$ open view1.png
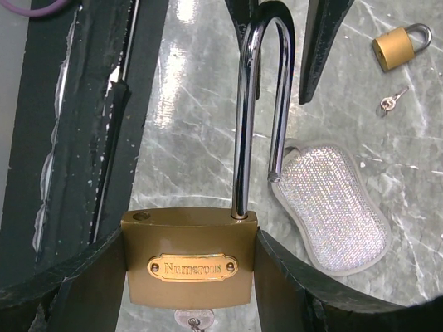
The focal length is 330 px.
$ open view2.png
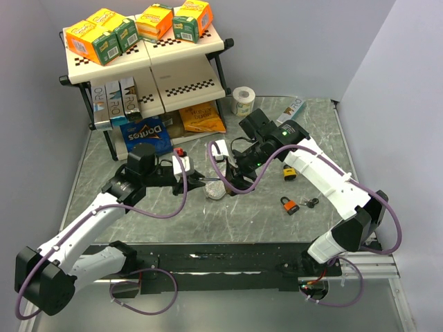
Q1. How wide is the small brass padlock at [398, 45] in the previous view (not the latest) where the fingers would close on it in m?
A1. 0.036 metres

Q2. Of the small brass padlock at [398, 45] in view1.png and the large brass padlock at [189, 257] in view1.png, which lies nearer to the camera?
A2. the large brass padlock

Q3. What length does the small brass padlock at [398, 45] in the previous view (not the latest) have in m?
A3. 0.062 metres

